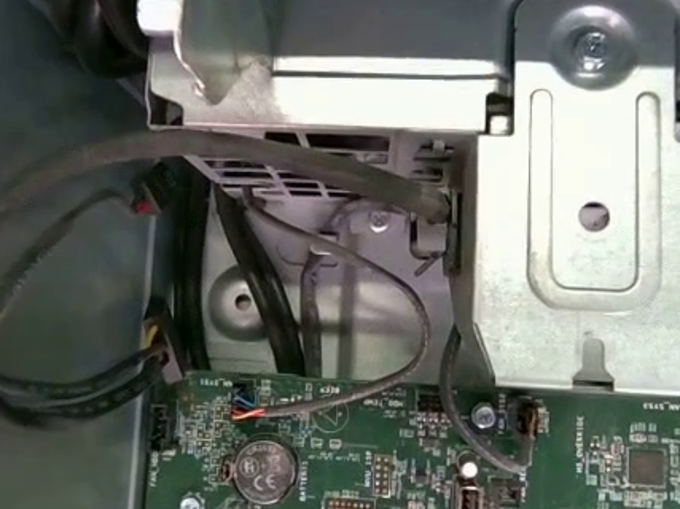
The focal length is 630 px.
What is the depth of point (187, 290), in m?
0.223
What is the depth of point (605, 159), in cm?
12.9
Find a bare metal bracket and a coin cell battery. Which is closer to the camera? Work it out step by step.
Bare metal bracket: at (591, 231), depth ≈ 12.8 cm
Coin cell battery: at (258, 463), depth ≈ 20.1 cm
Comparison: 12.8 < 20.1
Closer: bare metal bracket
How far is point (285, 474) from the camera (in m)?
0.200
